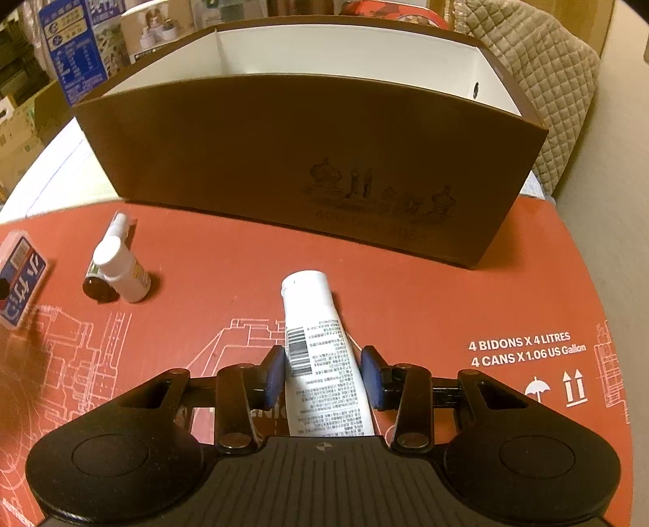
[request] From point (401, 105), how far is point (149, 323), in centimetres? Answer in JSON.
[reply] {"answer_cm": 20.3}
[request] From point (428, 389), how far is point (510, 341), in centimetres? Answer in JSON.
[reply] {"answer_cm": 13.1}
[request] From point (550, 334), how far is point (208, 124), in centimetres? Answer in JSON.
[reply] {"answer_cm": 26.9}
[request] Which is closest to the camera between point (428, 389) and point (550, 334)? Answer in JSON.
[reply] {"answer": "point (428, 389)"}
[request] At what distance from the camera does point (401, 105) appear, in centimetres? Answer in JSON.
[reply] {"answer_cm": 12.0}
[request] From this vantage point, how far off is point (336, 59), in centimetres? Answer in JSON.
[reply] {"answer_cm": 30.1}
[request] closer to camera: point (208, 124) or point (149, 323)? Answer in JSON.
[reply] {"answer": "point (208, 124)"}
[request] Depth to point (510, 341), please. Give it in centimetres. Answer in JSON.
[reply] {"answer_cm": 17.1}
